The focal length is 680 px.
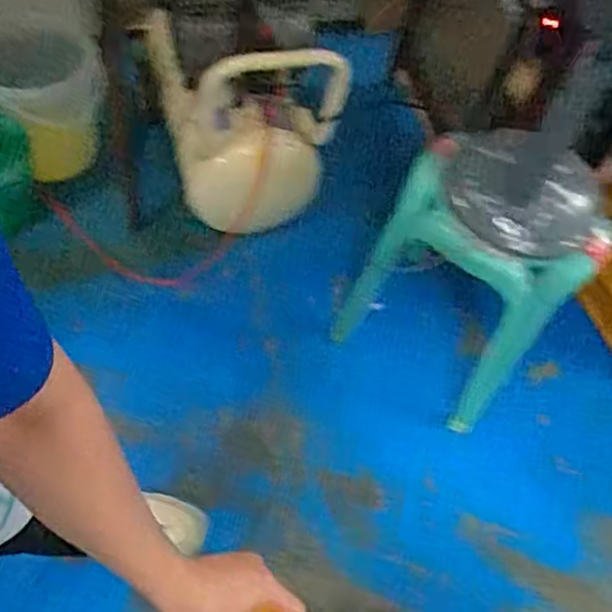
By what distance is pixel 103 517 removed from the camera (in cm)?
42.5

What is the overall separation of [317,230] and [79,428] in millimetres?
1076

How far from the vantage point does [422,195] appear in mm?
1074

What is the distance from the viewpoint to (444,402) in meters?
1.376

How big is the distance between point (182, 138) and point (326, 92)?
322 millimetres

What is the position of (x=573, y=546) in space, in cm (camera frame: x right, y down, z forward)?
(48.8, 43.9, 126.4)

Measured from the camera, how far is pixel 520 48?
135.0cm

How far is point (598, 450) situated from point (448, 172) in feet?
2.220

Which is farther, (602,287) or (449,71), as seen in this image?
(449,71)

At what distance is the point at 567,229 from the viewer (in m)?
1.058

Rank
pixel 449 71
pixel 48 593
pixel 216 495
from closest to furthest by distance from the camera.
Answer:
pixel 48 593 → pixel 216 495 → pixel 449 71

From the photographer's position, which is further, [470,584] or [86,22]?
[86,22]

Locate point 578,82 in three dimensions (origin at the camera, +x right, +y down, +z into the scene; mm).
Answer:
(550, -451, 1393)

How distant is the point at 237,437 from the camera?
130.8 cm

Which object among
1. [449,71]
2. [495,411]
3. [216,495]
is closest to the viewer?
[216,495]

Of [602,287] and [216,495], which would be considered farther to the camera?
[602,287]

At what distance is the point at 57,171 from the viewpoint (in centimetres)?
147.3

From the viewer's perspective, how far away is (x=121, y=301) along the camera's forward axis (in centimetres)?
136.1

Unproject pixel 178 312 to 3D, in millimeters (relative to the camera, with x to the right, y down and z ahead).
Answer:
(-260, 14, 1385)

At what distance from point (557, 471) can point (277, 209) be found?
0.753 metres

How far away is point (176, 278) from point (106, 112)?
1.251 feet

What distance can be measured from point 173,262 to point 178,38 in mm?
436

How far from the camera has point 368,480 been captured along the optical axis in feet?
4.124
